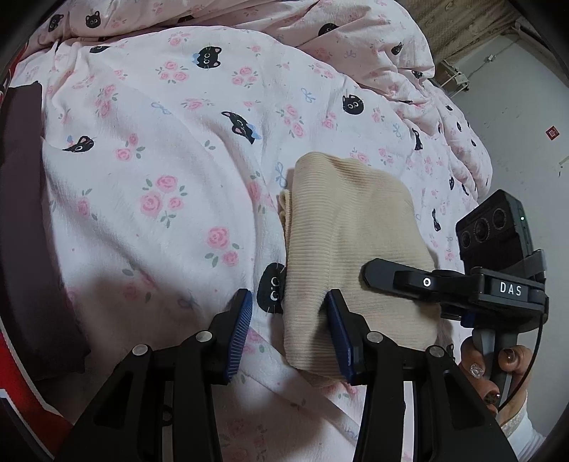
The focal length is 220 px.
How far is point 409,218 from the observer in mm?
146

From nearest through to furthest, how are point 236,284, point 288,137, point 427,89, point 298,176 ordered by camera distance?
point 236,284 → point 298,176 → point 288,137 → point 427,89

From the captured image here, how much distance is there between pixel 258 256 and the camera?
117 millimetres

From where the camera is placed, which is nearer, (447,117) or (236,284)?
(236,284)

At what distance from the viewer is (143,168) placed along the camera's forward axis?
9.9cm

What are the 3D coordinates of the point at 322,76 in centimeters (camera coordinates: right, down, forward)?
(4.2, -18.1, 18.8)

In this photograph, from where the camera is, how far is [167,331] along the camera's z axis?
8.1 cm

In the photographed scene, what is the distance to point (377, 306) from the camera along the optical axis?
0.403 feet

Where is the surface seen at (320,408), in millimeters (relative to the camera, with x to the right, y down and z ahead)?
(20, 93, 94)

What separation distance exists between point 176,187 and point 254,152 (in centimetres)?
6.0

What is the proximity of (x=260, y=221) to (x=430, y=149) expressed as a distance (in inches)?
12.37

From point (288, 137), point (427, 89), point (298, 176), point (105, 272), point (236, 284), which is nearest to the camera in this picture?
point (105, 272)

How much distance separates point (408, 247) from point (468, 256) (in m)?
0.096

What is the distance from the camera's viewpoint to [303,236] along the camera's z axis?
122 millimetres

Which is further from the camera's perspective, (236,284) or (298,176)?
(298,176)

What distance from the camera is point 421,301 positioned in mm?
123

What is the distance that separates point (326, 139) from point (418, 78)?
0.313 meters

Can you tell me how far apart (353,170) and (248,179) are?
76 millimetres

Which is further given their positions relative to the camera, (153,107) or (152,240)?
(153,107)

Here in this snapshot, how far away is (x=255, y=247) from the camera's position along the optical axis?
0.386 feet

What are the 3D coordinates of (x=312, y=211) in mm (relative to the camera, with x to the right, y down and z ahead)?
(16, -17, 127)

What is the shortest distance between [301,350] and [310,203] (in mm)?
84

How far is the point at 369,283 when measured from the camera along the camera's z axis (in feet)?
0.396
